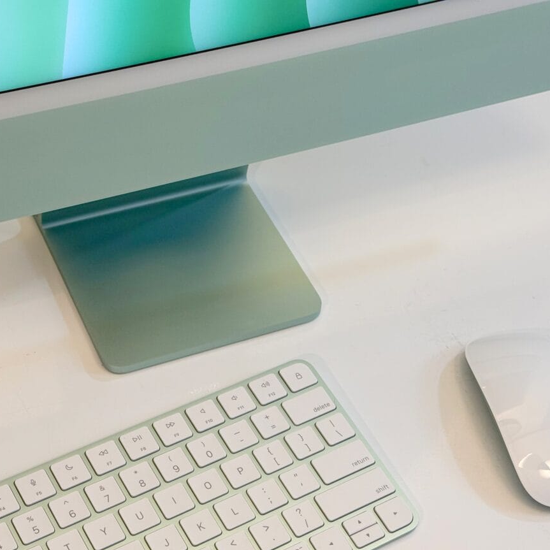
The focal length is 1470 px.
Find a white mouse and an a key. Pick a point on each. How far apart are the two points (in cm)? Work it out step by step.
White mouse: pixel (547, 419), depth ≈ 78.2 cm
A key: pixel (354, 494), depth ≈ 76.4 cm
Gap in the image plane ≈ 11.2 cm
Depth gap = 78.2 − 76.4 = 1.8 cm
Distance = √(gap in the image plane² + depth gap²) = √(11.2² + 1.8²) = 11.3 cm
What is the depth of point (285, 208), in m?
0.919
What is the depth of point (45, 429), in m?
0.792
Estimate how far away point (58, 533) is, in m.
0.734
